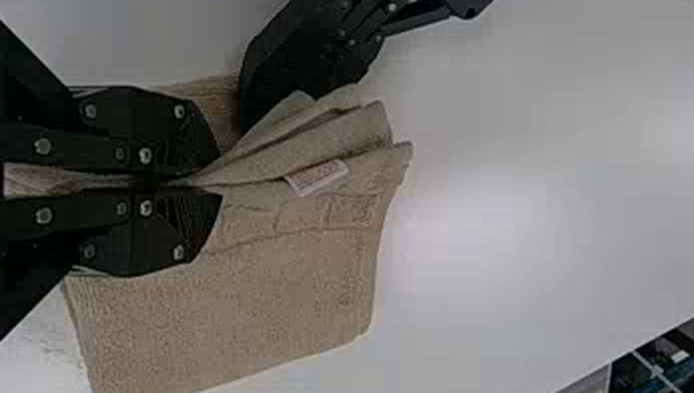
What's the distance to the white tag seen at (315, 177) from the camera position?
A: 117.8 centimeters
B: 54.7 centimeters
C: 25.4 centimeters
C
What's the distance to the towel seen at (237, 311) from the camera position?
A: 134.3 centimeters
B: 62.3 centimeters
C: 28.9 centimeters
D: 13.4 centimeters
C
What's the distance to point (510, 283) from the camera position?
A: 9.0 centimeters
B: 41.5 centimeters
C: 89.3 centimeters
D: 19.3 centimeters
B
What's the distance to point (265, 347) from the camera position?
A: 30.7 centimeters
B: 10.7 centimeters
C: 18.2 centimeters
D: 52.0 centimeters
A
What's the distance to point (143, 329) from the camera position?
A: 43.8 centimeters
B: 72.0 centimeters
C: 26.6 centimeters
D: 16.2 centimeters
C
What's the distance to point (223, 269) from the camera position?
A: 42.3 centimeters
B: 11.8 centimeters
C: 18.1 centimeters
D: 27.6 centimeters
D
